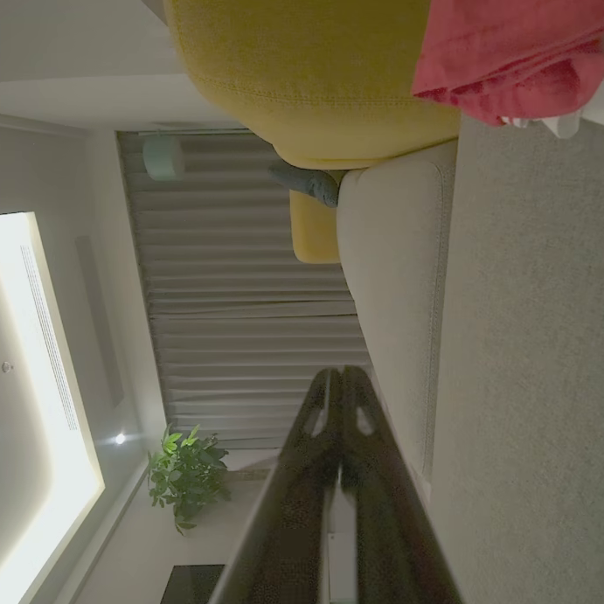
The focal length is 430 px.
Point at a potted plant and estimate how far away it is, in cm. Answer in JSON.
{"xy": [189, 474], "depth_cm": 355.4}
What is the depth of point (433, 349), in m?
0.643
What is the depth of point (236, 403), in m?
4.231
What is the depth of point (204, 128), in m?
3.280
